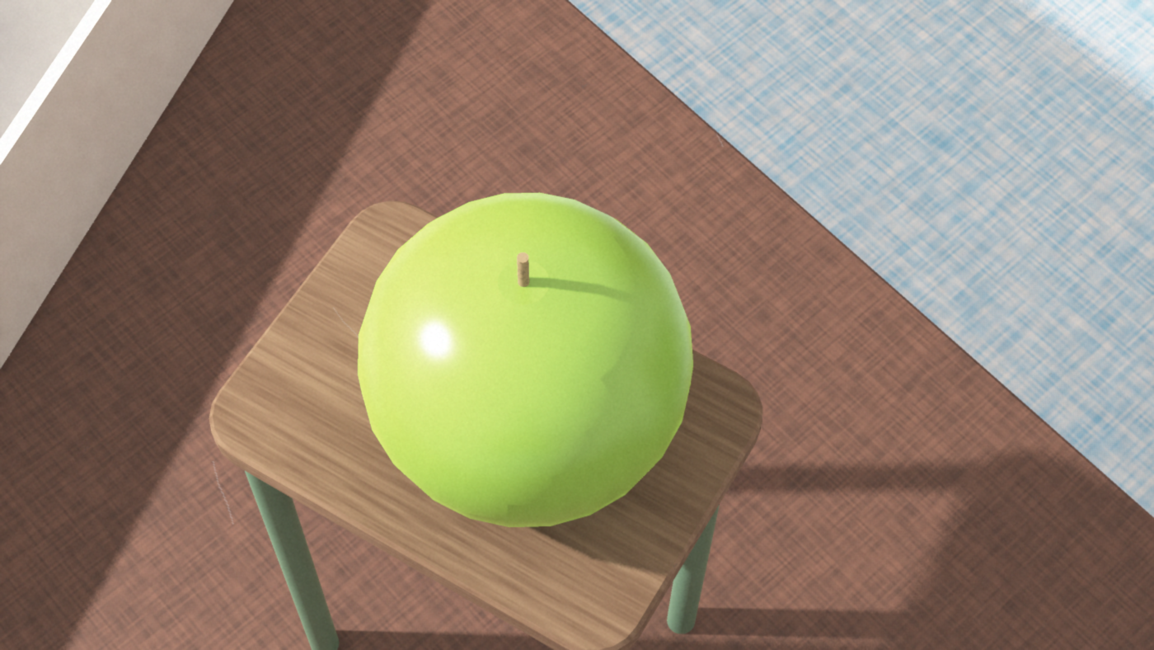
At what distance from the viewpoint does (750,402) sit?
440mm

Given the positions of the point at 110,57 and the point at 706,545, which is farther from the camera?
the point at 110,57

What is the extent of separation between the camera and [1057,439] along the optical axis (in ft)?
2.034

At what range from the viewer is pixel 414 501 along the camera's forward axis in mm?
426

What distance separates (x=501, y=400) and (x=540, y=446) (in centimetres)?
1.3

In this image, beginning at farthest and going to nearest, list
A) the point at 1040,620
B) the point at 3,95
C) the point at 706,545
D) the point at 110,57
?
the point at 3,95 > the point at 110,57 > the point at 1040,620 > the point at 706,545

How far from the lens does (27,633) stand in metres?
0.582

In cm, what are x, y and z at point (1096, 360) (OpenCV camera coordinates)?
(45.8, 3.1, 155.8)

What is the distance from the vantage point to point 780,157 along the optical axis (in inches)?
65.27

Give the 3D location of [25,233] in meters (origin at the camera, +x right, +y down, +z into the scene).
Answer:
(-0.191, -0.032, 0.611)

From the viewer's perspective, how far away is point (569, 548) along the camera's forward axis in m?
0.421

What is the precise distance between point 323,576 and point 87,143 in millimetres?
178

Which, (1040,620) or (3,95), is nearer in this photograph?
(1040,620)

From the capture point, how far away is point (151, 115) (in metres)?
0.672

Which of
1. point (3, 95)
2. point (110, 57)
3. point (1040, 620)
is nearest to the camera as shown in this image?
point (1040, 620)

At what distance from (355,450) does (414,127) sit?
27.0 cm

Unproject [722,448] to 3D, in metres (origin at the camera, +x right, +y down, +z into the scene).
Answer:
(0.036, 0.030, 0.434)

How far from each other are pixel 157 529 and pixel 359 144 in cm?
16.9

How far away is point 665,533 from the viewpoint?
423mm

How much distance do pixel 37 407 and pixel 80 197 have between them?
7.8 cm

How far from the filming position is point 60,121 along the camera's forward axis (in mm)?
608

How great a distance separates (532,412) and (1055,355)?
126.6 cm
